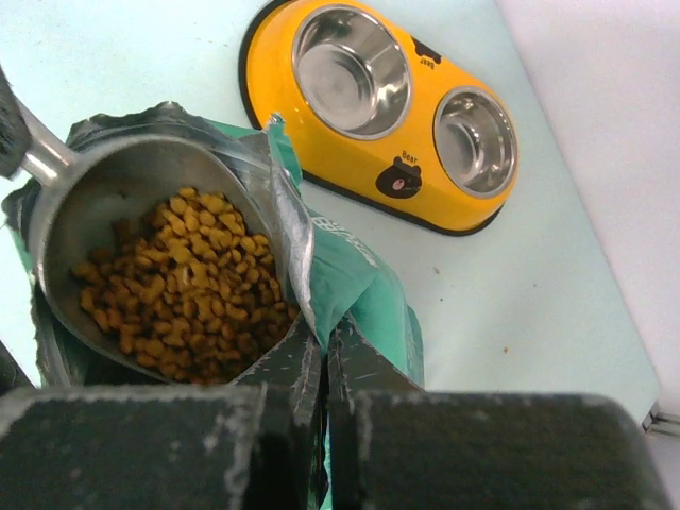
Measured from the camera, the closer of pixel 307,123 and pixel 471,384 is pixel 307,123.
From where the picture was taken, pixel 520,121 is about 65.1 centimetres away.
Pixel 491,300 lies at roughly 59.4 centimetres from the camera.
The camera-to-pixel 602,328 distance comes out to 70.7 centimetres.
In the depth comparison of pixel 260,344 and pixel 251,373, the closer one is pixel 251,373.
